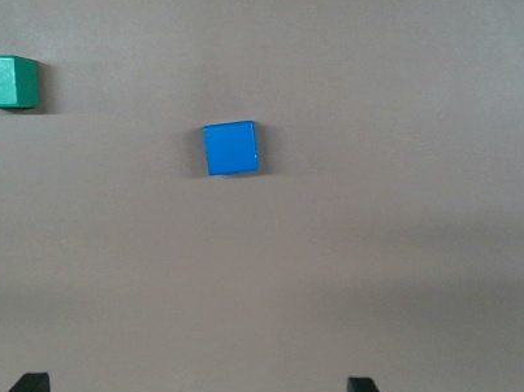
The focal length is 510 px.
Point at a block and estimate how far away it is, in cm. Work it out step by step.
Location: (1, 79)
Edges: (2, 55), (2, 107)
Size in the image = 107 − 55 = 52 px
Physical size ≈ 5.0 cm
Distance = focal length × physical size ÷ size in the image = 510 × 5.0 ÷ 52 = 49.0 cm
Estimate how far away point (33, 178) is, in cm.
56.1
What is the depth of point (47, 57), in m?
0.536
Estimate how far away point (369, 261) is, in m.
0.565
